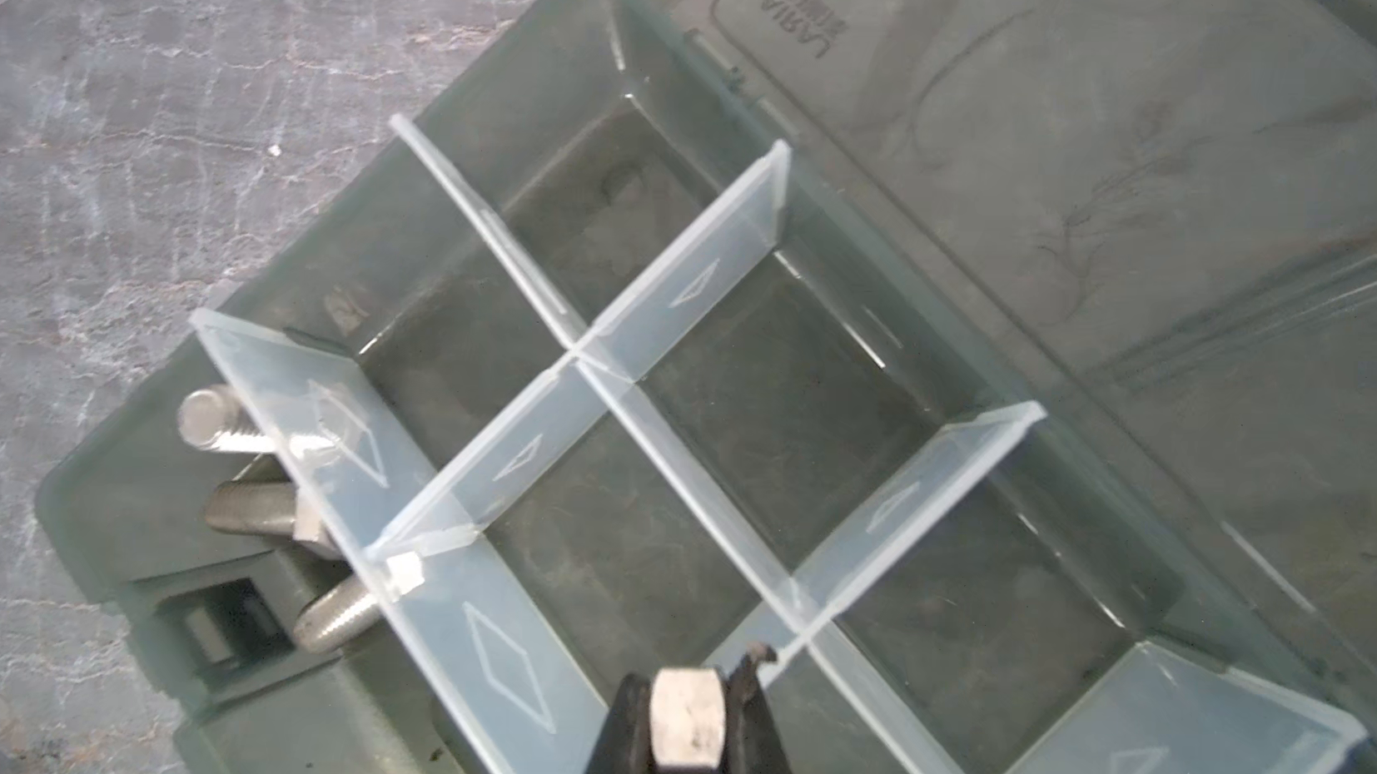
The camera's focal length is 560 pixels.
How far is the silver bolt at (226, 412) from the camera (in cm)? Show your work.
Actual size ~ 1.6 cm
Endpoints: (226, 384), (226, 452)
Apparent size = 452 - 384 = 68 px
Depth = focal length * actual size / apparent size = 560 * 1.6 / 68 = 13.2 cm
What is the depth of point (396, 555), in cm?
13.2
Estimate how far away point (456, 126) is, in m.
0.152
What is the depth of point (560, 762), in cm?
13.1
